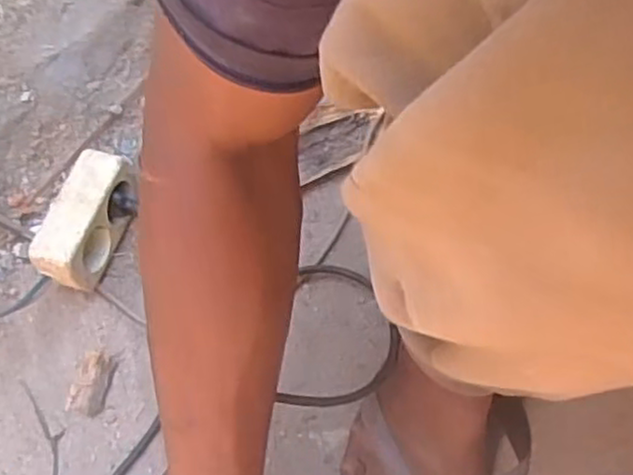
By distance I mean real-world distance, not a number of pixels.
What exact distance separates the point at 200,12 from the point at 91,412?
1.274ft

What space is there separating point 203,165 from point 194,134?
0.015 m

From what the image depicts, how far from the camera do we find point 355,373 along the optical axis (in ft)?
1.778

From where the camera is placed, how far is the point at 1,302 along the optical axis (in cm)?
55.7

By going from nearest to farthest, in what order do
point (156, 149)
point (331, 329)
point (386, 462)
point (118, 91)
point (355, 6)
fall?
1. point (355, 6)
2. point (156, 149)
3. point (386, 462)
4. point (331, 329)
5. point (118, 91)

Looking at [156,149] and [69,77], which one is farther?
[69,77]

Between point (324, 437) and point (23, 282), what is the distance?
0.277 metres

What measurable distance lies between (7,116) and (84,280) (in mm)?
158

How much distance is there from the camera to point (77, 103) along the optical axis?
60.6 cm

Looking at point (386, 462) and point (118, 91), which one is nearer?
point (386, 462)

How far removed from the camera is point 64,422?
0.530 metres

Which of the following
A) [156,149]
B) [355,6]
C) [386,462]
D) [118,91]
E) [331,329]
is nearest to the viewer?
[355,6]

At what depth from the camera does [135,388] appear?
1.781 ft

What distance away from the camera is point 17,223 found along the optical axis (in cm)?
57.6

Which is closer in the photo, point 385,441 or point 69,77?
point 385,441

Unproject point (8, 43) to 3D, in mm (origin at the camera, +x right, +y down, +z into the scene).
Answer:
(-261, -164, 595)

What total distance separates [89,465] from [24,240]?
0.194 m

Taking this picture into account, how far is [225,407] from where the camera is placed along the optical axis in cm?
34.9

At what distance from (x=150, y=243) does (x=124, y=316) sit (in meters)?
0.255

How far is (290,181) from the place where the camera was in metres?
0.345

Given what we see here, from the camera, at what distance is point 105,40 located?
2.018ft

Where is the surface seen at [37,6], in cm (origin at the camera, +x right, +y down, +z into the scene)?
(-24.0, -19.9, 60.8)

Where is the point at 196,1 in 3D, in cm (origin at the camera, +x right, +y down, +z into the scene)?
(-3.9, -7.6, 23.2)
